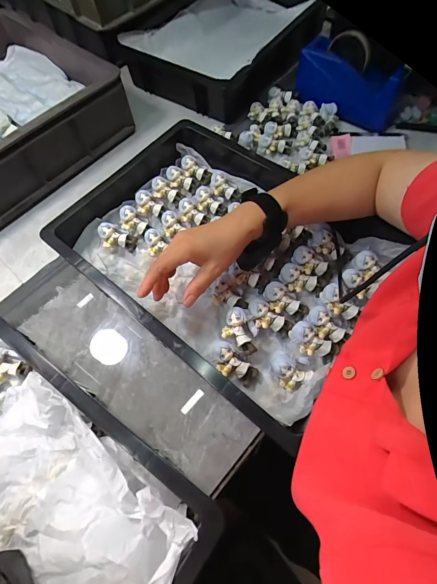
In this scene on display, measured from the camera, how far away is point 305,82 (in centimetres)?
47.5

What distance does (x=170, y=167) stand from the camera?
0.497 meters

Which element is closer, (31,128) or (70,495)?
(70,495)

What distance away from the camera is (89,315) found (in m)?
0.474

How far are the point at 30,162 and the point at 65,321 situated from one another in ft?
0.852

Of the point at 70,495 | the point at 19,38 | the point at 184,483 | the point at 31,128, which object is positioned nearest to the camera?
the point at 184,483

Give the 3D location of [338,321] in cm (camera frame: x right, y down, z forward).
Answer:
(15.3, 3.8, 40.9)

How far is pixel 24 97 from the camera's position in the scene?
0.565 metres

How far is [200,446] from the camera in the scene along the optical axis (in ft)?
1.272

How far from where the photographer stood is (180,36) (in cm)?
52.8

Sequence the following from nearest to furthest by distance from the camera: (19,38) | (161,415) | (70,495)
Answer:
(70,495)
(161,415)
(19,38)

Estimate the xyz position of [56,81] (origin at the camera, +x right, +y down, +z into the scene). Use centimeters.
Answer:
(-28.5, -36.9, 56.3)

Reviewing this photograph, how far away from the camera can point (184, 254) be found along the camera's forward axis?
13.89 inches

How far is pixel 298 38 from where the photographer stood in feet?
1.809

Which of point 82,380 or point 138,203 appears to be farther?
point 138,203

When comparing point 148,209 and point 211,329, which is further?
point 148,209

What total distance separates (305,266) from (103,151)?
41.6 cm

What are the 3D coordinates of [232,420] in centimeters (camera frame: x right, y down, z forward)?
(1.7, 16.0, 39.9)

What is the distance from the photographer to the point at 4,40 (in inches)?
23.46

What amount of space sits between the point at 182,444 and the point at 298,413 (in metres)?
0.146

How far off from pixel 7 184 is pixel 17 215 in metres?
0.059

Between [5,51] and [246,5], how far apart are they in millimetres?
455

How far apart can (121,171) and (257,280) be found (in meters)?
0.260
